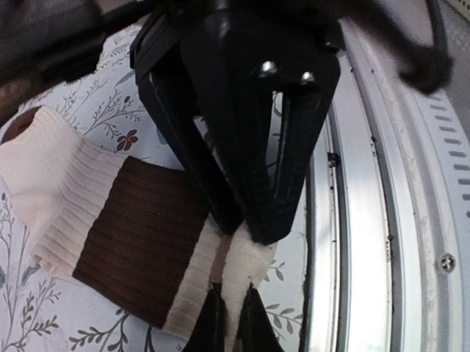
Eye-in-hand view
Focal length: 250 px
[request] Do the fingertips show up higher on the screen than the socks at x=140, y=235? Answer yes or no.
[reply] no
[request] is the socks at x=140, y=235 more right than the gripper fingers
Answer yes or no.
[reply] no
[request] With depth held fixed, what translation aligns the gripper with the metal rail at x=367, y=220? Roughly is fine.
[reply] right 3 inches; up 1 inch
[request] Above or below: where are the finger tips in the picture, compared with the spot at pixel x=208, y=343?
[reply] above
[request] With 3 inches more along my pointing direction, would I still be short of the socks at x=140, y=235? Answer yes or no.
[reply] no
